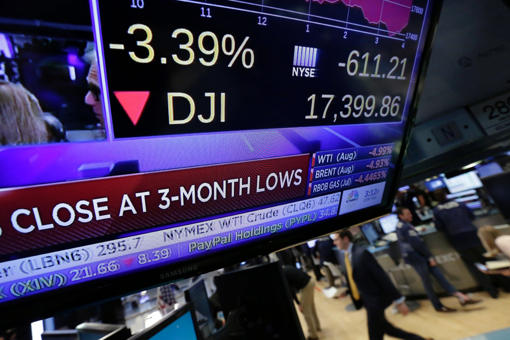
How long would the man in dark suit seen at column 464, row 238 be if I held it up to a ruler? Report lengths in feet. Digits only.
5.4
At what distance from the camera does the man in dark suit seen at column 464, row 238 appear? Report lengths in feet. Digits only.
15.1
